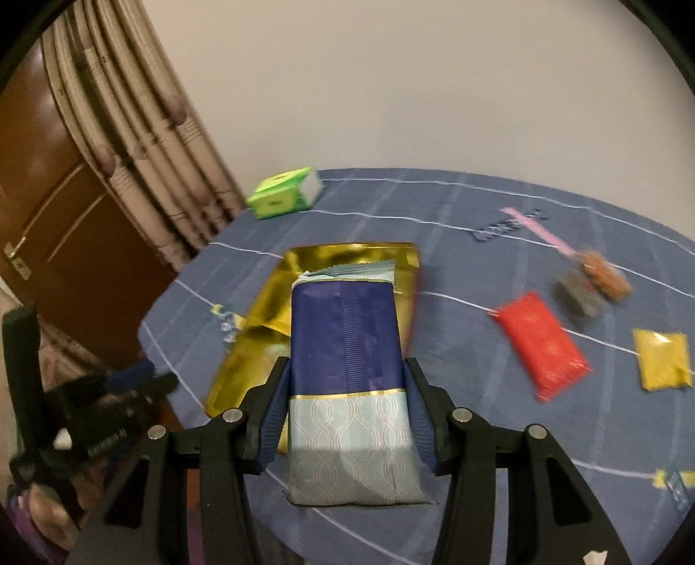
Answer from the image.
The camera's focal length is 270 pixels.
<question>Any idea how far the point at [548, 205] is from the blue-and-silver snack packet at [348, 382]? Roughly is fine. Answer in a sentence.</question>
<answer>That's roughly 42 cm.</answer>
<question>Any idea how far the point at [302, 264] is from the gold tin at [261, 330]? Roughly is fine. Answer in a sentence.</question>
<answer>That's roughly 11 cm.</answer>
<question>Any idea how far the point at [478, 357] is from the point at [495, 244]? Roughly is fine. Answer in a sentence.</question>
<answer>That's roughly 16 cm.</answer>
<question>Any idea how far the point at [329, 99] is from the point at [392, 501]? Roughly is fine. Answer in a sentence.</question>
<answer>That's roughly 64 cm.</answer>
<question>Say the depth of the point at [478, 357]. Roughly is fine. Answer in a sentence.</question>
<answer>The depth is 23 cm.</answer>
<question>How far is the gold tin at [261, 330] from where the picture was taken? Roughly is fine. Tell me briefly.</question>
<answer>About 31 cm from the camera.</answer>
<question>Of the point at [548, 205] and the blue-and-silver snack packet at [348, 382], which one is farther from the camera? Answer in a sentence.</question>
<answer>The point at [548, 205] is farther.</answer>
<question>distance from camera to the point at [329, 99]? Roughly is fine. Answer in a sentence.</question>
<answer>Its depth is about 46 cm.</answer>
